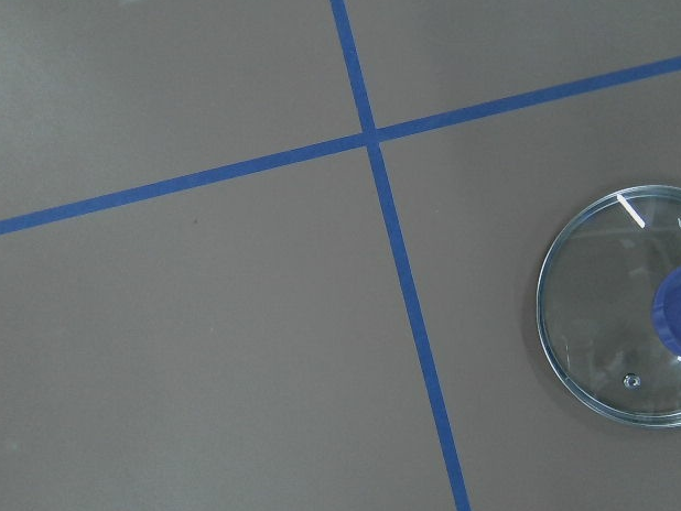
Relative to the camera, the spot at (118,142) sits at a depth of 37.7 centimetres.
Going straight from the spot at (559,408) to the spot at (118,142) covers 37.8 centimetres.
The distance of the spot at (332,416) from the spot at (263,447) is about 5.5 centimetres.
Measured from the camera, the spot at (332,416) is 37.3 centimetres away.
